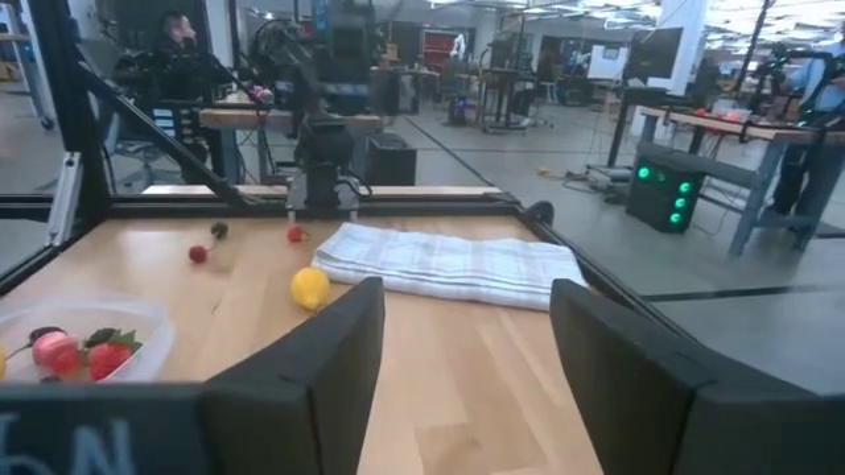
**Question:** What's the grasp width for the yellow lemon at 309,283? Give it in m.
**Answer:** 0.044

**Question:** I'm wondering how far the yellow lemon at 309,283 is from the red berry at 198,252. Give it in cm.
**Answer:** 19.8

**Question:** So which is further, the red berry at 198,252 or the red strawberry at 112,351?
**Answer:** red berry

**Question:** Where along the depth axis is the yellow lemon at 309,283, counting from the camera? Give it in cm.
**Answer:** 47.3

